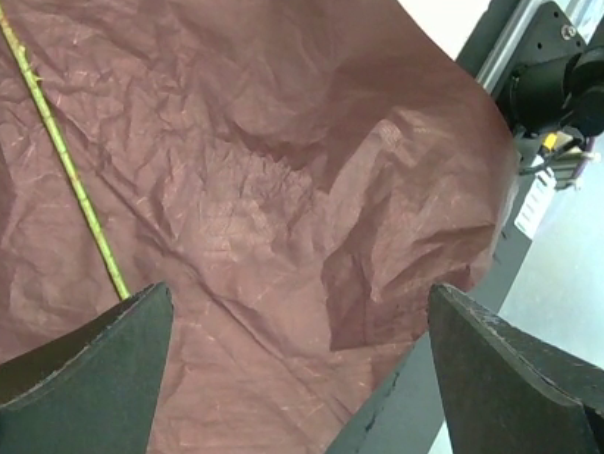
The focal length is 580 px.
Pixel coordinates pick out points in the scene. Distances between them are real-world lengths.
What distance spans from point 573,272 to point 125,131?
1.434 ft

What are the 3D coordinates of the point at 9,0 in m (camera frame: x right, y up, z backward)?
(-0.167, 0.129, -0.328)

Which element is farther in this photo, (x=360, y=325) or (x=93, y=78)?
(x=360, y=325)

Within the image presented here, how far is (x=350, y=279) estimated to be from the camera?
1.396 feet

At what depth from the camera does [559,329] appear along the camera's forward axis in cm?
55.0

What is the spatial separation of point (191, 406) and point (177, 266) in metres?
0.092

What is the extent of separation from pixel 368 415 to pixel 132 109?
0.285m

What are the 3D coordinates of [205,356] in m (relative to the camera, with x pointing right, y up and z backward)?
(-0.065, -0.086, -0.385)

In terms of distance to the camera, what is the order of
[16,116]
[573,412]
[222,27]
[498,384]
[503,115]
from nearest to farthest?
[573,412] → [498,384] → [16,116] → [222,27] → [503,115]

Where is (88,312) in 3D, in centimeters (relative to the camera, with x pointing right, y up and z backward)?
(-13.0, -5.2, -35.2)

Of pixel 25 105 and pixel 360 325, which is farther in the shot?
pixel 360 325

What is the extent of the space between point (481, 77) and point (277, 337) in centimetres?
28.2

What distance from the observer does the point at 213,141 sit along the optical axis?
0.386 m

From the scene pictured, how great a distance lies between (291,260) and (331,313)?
0.164 feet

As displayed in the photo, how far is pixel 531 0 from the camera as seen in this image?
51.3cm

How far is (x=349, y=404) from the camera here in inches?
16.64

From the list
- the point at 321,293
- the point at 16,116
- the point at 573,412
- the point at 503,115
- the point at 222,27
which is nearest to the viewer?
the point at 573,412

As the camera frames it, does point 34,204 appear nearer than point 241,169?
Yes

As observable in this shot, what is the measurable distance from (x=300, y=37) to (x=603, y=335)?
43.0 centimetres

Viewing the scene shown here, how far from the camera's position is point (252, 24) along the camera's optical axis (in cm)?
39.7

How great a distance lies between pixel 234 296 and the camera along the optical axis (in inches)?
15.53

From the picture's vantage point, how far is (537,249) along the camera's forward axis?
0.533 meters

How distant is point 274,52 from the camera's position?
40.5 centimetres
